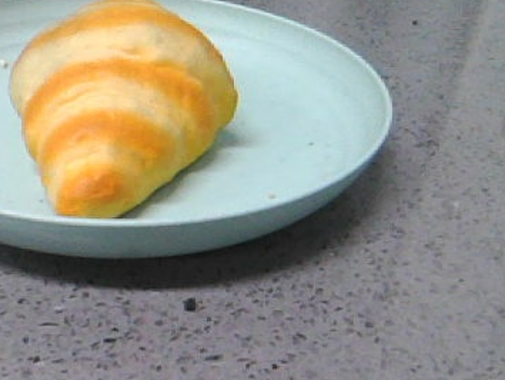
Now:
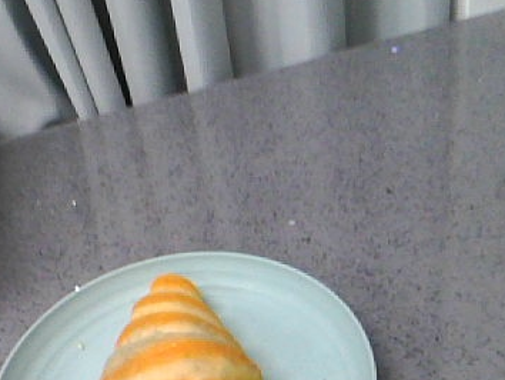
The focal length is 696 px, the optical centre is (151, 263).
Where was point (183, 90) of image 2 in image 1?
out of view
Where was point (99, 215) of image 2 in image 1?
out of view
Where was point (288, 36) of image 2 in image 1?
out of view
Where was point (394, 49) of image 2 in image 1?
out of view
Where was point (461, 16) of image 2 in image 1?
out of view
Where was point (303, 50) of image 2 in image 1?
out of view
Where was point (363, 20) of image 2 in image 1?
out of view
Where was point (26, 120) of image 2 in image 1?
out of view
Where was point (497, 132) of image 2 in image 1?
out of view
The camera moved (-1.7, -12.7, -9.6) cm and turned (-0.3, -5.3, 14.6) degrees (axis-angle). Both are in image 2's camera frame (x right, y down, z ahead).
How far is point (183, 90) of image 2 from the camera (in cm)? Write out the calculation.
Same point in image 1: out of view, so can't triangulate
Depth by eye ≈ 68.7 cm
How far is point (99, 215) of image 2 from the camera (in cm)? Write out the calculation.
Same point in image 1: out of view, so can't triangulate
Depth by eye ≈ 54.1 cm
